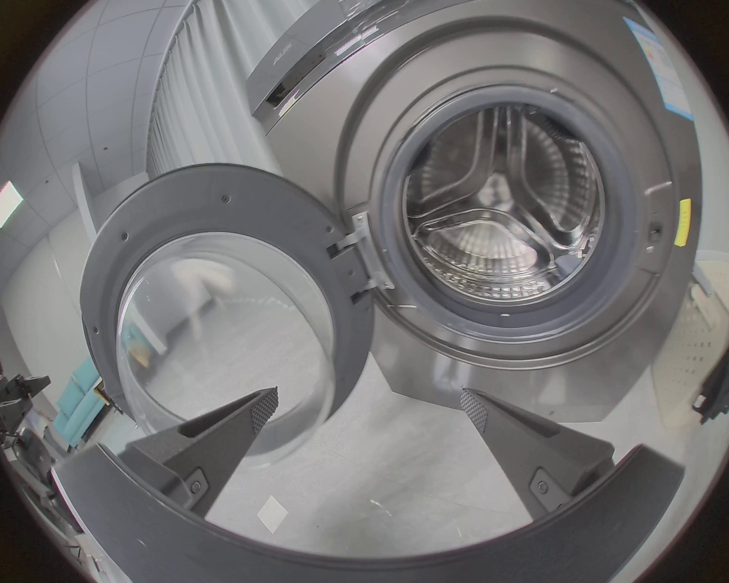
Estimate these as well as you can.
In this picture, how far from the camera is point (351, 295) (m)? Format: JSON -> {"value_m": 0.284}
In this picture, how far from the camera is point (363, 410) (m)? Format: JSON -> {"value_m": 0.572}
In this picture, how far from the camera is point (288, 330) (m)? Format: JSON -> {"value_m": 0.251}
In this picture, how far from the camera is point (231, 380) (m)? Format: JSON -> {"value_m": 0.232}
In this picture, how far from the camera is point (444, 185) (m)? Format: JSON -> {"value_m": 0.436}
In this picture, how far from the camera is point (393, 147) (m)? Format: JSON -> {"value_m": 0.195}
